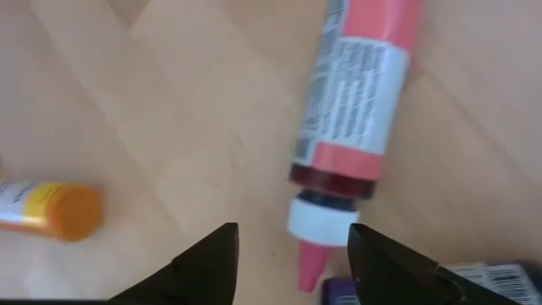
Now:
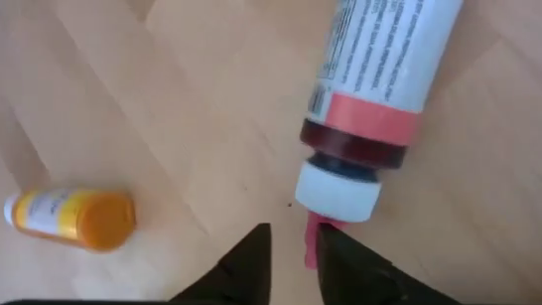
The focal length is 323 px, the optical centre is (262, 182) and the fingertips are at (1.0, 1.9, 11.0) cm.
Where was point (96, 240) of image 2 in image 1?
[63, 231]
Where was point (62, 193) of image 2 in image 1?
[27, 183]
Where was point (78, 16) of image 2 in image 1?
[60, 15]
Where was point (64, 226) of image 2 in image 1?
[30, 214]
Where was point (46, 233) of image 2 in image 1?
[7, 224]
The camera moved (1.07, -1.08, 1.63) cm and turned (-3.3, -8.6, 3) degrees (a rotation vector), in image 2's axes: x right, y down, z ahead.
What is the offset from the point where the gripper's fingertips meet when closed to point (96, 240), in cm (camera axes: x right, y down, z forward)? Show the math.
In image 1: (63, 231)
Lens distortion: small
With the camera's turn undone = (63, 231) rotated by (3.3, 8.6, -3) degrees = (128, 217)
Parallax in x = 128 - 96 = 32 px
Pixels from centre = 128 - 262 = -134 px
Depth = (focal length × move right - pixels from centre × move ahead) / parallax = (323 × 1.07 - (-134) × 1.63) / 32 = (345.61 - (-218.42)) / 32 = 564.03 / 32 = 17.6 cm
Right of the camera ≈ -9.2 cm
Down from the camera ≈ 3.2 cm
Offset = (right, down, depth) - fingertips = (-9.2, 3.2, 17.6) - (1.0, 1.9, 11.0) = (-10.2, 1.3, 6.6) cm
Would the fingertips close on that exact spot? no
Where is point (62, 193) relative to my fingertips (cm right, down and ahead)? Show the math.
In image 1: (27, 183)
Lens distortion: small
With the camera's turn undone = (27, 183) rotated by (3.3, 8.6, -3) degrees = (94, 175)
Parallax in x = 94 - 62 = 32 px
Pixels from centre = 94 - 262 = -168 px
Depth = (focal length × move right - pixels from centre × move ahead) / parallax = (323 × 1.07 - (-168) × 1.63) / 32 = (345.61 - (-273.84)) / 32 = 619.45 / 32 = 19.4 cm
Right of the camera ≈ -12.2 cm
Down from the camera ≈ 0.7 cm
Offset = (right, down, depth) - fingertips = (-12.2, 0.7, 19.4) - (1.0, 1.9, 11.0) = (-13.2, -1.2, 8.4) cm
Would the fingertips close on that exact spot? no
